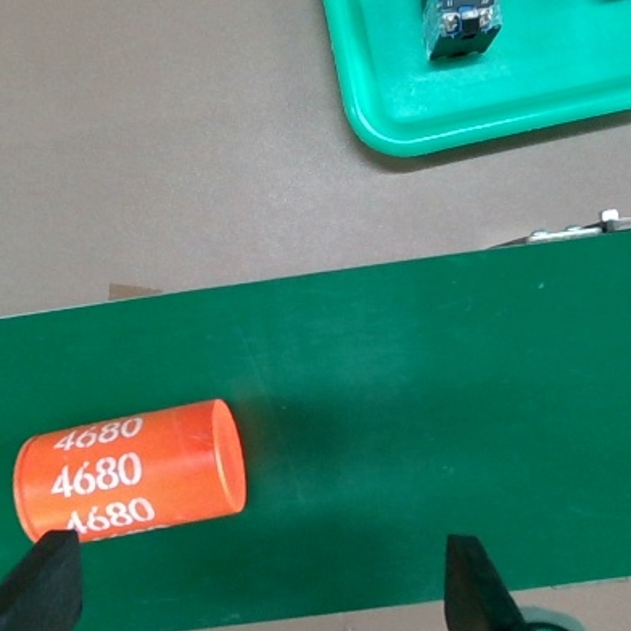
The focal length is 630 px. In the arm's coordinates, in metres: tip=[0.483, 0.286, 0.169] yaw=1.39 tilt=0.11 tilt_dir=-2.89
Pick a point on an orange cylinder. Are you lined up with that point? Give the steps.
Orange cylinder: pixel (129, 470)
Spot straight below the gripper: (293, 459)
Offset right in the image ~ -0.060 m
Offset up in the image ~ 0.004 m
Image right, in the arm's axes = (cos(yaw), sin(yaw)) = (cos(1.39), sin(1.39)) = (0.180, 0.984)
Image up, in the arm's axes = (-sin(yaw), cos(yaw)) = (-0.984, 0.180)
Move = offset right * image right + offset up * image up = -0.060 * (0.180, 0.984) + 0.004 * (-0.984, 0.180) = (-0.015, -0.058) m
New position = tip + move = (0.483, 0.286) + (-0.015, -0.058) = (0.468, 0.228) m
Distance to move = sqrt((-0.015)**2 + (-0.058)**2) = 0.060 m
Lined up (within 0.02 m)? 0.060 >= 0.02, so no
